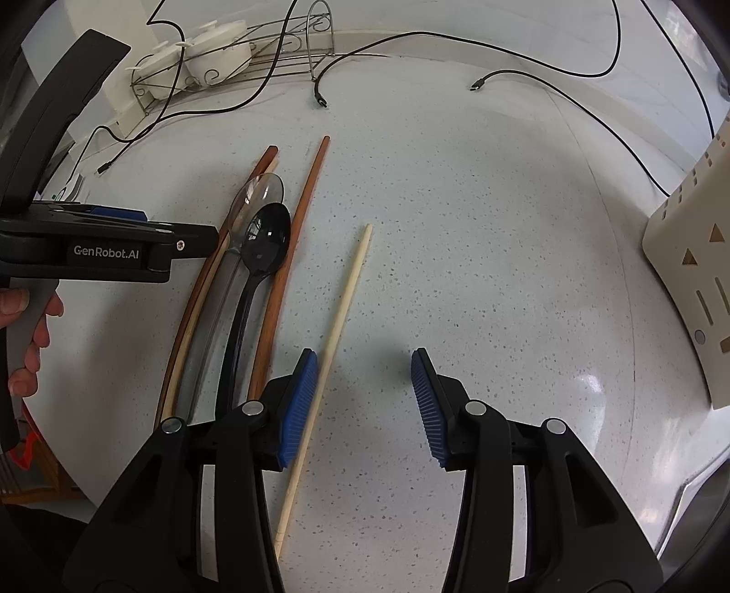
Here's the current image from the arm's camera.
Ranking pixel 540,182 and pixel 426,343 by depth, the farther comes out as pixel 540,182.
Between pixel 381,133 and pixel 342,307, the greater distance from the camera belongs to pixel 381,133.
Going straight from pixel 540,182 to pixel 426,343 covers 15.7 cm.
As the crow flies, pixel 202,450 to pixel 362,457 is 7.6 cm.
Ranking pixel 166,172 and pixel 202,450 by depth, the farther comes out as pixel 166,172.
